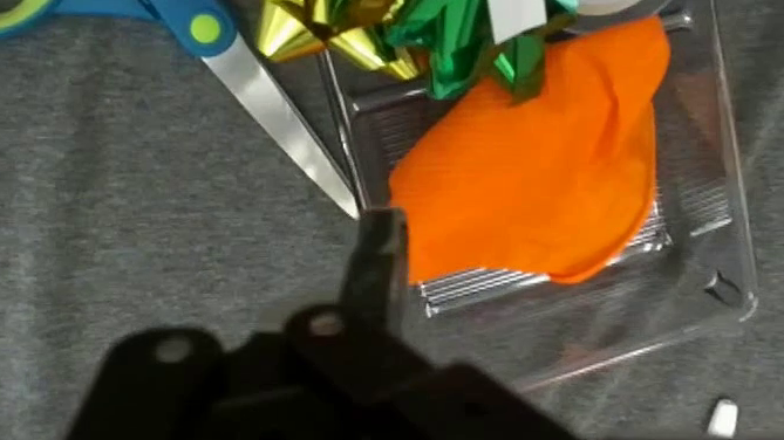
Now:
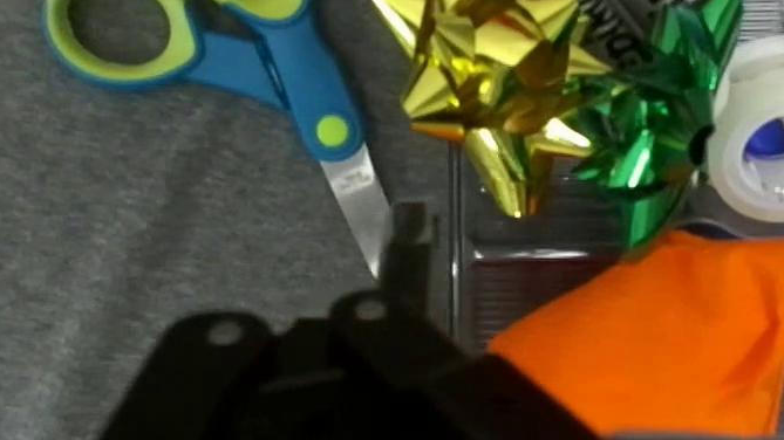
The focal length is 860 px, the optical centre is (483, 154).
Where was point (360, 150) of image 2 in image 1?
[235, 40]
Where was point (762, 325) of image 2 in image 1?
[607, 105]
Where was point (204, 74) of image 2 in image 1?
[71, 5]
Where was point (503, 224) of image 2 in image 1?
[373, 77]
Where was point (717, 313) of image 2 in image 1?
[567, 103]
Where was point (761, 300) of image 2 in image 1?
[600, 83]
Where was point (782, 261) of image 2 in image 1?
[609, 47]
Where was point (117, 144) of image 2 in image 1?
[13, 89]
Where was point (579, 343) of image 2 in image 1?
[459, 157]
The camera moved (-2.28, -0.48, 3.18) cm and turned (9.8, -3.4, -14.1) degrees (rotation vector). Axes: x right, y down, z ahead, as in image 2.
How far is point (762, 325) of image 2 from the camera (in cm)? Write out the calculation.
Same point in image 1: (607, 105)
Lens distortion: small
Without the rotation = (607, 105) rotated by (-9.8, 3.4, 14.1) degrees = (651, 290)
Parallax in x = 651 - 762 = -111 px
Pixels from centre = 651 - 483 = 168 px
Depth = (focal length * move right - pixels from centre * move ahead) / parallax = (860 * (-2.28) - 168 * 3.18) / (-111) = (-1960.8 - 534.24) / (-111) = -2495.04 / (-111) = 22.5 cm
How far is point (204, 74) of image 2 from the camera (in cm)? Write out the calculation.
Same point in image 1: (71, 5)
Lens distortion: small
Without the rotation = (71, 5) rotated by (-9.8, 3.4, 14.1) degrees = (169, 69)
Parallax in x = 169 - 204 = -35 px
Pixels from centre = 169 - 483 = -314 px
Depth = (focal length * move right - pixels from centre * move ahead) / parallax = (860 * (-2.28) - (-314) * 3.18) / (-35) = (-1960.8 - (-998.52)) / (-35) = -962.28 / (-35) = 27.5 cm
